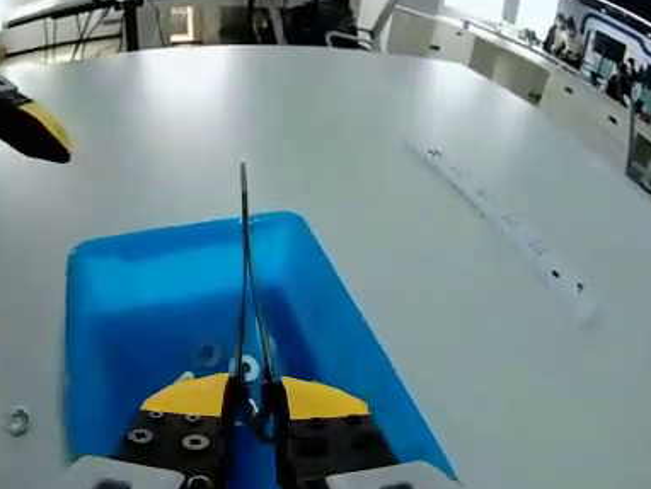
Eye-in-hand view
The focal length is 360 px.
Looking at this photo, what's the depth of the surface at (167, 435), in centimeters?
~6.8 centimeters.

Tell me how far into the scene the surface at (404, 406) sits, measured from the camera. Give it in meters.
~0.127 meters.

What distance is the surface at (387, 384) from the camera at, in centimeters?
~13.6 centimeters.

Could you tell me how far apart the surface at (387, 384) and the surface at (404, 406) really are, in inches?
~0.5 inches.

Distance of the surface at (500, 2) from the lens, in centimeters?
~397.3 centimeters.

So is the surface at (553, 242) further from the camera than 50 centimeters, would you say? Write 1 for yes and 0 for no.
0

